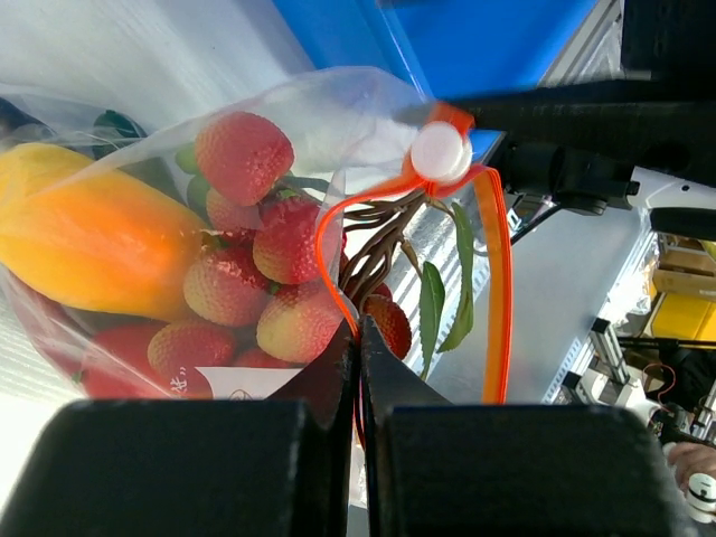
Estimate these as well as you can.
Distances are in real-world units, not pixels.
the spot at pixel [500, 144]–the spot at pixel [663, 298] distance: 396.1cm
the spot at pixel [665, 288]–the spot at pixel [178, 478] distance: 434.4cm
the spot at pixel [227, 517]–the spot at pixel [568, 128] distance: 12.1cm
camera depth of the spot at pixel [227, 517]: 2.9cm
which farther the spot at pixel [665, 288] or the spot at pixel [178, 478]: The spot at pixel [665, 288]
